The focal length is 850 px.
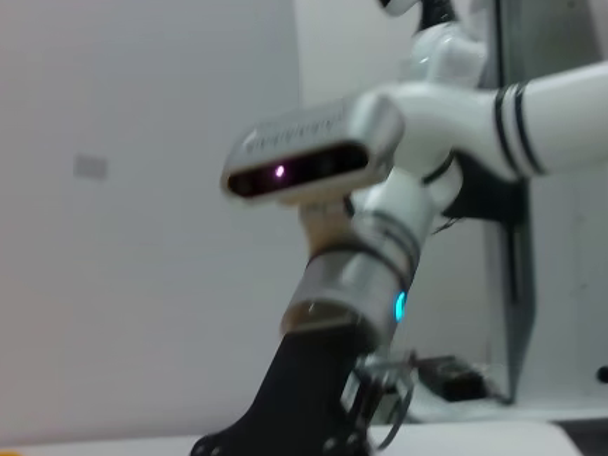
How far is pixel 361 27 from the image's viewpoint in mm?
2492

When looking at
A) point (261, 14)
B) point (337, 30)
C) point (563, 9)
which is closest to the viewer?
point (261, 14)

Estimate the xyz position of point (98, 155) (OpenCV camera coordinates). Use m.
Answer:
(-0.190, -0.068, 0.784)

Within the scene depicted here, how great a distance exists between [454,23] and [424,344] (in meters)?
1.099

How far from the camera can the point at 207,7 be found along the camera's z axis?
0.765 meters

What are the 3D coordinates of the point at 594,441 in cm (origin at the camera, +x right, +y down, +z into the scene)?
(66.3, 49.0, 204.0)

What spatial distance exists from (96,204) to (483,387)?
1589 millimetres

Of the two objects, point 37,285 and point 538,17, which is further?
point 538,17

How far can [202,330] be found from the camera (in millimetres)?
811

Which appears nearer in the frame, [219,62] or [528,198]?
[219,62]

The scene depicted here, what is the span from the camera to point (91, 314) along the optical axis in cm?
80.6

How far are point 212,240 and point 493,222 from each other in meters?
1.399

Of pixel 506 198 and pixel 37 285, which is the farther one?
pixel 506 198

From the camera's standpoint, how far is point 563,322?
202.3 centimetres

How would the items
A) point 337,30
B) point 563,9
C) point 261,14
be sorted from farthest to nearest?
point 337,30, point 563,9, point 261,14

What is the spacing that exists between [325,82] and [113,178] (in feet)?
5.881

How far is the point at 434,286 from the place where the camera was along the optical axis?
2.703 m

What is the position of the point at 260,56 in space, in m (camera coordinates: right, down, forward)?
(-0.039, -0.156, 0.774)

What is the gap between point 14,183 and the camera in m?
0.786

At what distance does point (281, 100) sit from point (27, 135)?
0.781 feet

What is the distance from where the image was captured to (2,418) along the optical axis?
819 millimetres

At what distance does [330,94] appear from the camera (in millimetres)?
2523

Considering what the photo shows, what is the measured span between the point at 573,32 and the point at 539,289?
0.582 metres
